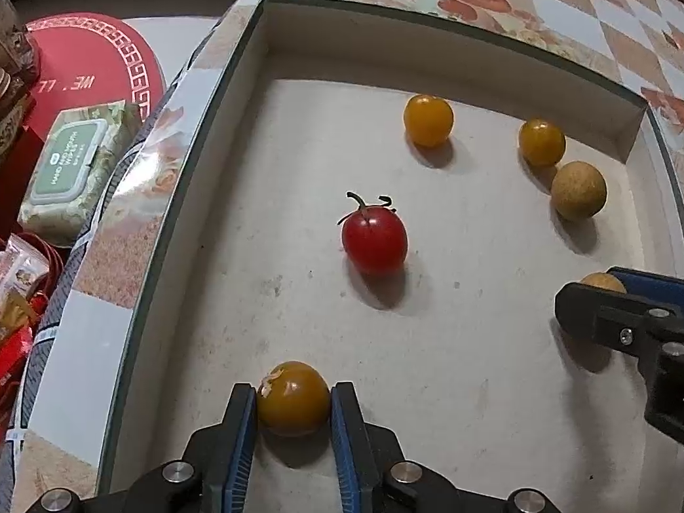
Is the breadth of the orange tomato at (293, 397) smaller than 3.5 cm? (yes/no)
Yes.
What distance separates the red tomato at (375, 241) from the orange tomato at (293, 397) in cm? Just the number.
5.5
